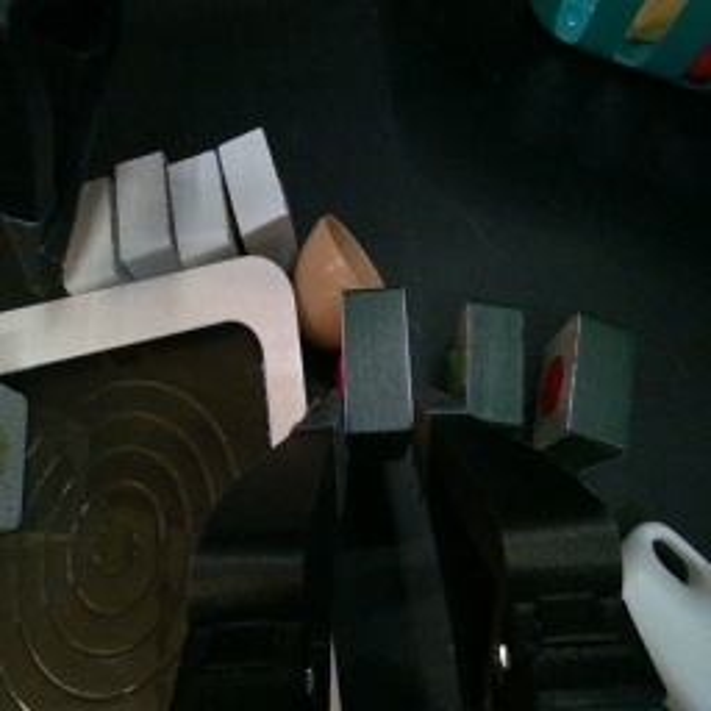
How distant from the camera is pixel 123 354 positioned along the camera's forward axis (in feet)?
0.477

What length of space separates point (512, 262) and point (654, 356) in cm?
5.9

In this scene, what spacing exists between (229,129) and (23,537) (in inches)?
5.49

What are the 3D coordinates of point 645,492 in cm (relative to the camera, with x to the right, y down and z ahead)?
(10.1, 3.7, 15.1)

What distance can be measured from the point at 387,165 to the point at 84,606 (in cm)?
16.1

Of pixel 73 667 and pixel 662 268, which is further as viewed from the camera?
pixel 662 268

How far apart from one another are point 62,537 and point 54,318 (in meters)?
0.054

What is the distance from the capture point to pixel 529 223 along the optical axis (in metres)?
0.182

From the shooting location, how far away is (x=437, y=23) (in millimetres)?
211

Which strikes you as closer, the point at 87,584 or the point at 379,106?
the point at 87,584

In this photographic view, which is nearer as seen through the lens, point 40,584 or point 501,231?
point 40,584

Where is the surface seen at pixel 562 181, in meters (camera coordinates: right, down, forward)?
(0.088, -0.055, 0.186)

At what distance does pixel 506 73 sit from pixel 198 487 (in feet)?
0.620

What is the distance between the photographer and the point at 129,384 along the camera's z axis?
5.66 inches

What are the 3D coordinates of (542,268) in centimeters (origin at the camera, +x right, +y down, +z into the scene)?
(7.5, -2.6, 17.5)

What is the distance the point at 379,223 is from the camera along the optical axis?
0.180 m

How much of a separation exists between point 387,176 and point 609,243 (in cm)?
9.4

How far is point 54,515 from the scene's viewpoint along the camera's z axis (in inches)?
5.28

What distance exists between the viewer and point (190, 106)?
0.645 ft

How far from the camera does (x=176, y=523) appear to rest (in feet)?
0.436

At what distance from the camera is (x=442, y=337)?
166 mm
